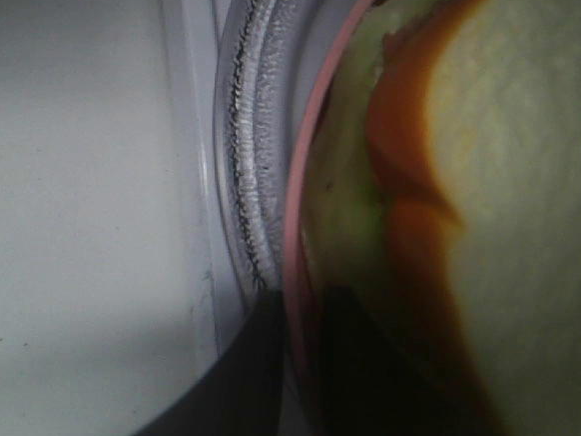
**Question:** Range to pixel (269, 368), in inches?
**Answer:** Pixel (269, 368) sits about 3.4 inches away.

**Question:** Range to pixel (339, 303), in inches?
**Answer:** Pixel (339, 303) sits about 4.3 inches away.

**Question:** Range to pixel (87, 343), in inches?
**Answer:** Pixel (87, 343) sits about 6.4 inches away.

**Question:** Range to pixel (48, 44), in inches?
**Answer:** Pixel (48, 44) sits about 6.4 inches away.

**Question:** Range to pixel (46, 277), in inches?
**Answer:** Pixel (46, 277) sits about 6.3 inches away.

**Question:** Range to pixel (45, 93), in inches?
**Answer:** Pixel (45, 93) sits about 6.4 inches away.

